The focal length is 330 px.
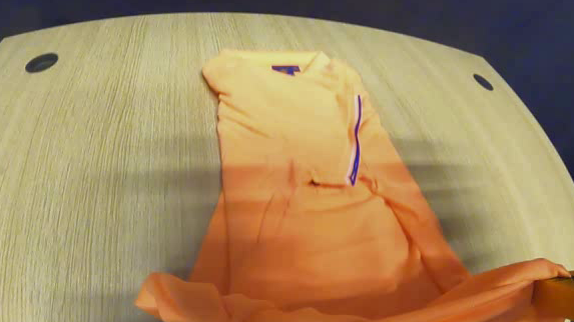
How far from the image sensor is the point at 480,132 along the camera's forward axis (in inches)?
19.23

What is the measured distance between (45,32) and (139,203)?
492 millimetres

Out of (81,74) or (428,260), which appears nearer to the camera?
(428,260)

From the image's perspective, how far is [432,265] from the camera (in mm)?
288

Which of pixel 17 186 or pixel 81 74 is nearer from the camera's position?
pixel 17 186

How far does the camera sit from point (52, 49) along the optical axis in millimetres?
423

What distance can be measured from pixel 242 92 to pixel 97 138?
0.191 m

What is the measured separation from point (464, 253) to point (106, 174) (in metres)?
0.417

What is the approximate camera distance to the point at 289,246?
0.278 meters

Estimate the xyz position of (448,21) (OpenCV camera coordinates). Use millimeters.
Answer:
(388, -371, 608)

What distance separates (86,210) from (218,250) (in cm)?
14.4

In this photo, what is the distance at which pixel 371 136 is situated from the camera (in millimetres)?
397

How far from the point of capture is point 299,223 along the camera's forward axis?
29.6cm

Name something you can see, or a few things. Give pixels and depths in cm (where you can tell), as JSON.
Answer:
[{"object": "hem", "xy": [380, 315]}, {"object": "shirt", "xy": [315, 225], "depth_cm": 29.8}, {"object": "table", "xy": [48, 236], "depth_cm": 24.0}]

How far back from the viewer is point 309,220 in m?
0.300

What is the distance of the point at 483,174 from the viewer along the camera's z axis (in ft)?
1.374

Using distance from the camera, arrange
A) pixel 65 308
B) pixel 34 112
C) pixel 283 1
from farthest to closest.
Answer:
pixel 283 1, pixel 34 112, pixel 65 308

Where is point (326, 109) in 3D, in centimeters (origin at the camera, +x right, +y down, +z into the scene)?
(5.2, -7.6, 41.1)
